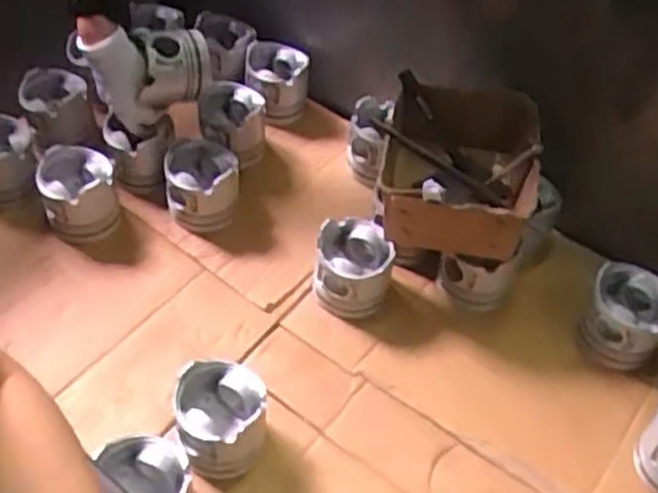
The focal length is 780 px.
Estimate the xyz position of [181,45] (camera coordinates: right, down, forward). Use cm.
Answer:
(-18.4, -25.1, 96.7)

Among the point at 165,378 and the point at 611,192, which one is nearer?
the point at 165,378

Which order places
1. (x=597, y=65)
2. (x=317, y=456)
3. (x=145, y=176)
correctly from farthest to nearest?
(x=145, y=176) → (x=597, y=65) → (x=317, y=456)

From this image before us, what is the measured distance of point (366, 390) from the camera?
0.890 meters

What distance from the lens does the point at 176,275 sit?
38.33 inches

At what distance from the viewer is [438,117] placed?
975 mm

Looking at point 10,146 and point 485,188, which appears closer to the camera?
point 485,188

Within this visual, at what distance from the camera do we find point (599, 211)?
3.322ft

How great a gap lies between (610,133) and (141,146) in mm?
585

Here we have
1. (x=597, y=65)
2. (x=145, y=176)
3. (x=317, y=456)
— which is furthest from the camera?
(x=145, y=176)

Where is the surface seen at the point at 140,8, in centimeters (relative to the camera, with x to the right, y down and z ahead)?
(-29.8, -37.8, 122.5)

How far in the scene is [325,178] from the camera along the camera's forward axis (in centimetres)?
114.5

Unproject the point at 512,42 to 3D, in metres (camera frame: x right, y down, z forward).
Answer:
(0.233, -0.259, 0.995)

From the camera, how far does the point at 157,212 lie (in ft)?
3.401

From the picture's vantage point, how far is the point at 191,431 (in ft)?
2.524

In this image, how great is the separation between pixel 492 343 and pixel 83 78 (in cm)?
64.6

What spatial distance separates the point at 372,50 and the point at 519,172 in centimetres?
32.4

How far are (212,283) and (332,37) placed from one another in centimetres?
41.6

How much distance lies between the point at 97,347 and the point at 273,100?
1.458ft

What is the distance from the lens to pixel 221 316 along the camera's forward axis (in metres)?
0.924

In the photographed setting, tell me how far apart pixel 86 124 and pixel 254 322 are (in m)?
0.398

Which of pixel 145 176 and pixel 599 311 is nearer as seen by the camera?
pixel 599 311

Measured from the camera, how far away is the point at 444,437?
85.3 centimetres
